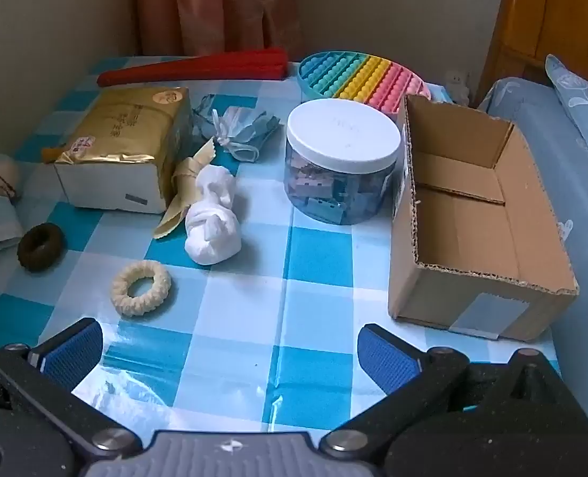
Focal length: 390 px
Which is nearer to the camera, would you say: the rainbow pop-it near <362, 76> or the open cardboard box near <469, 219>? Answer: open cardboard box
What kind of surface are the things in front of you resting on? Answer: They are on a table with a shiny blue-and-white checked cover.
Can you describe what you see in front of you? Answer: I see a table with a blue-and-white checked cover holding an open cardboard box, a white-lidded tub, a gold-topped box, a rainbow-coloured bubble toy, two fabric rings and some bundled cloth, with my gripper in the foreground.
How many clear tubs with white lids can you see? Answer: Just one
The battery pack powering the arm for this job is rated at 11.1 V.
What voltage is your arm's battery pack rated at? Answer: The arm's battery pack is rated at 11.1 V.
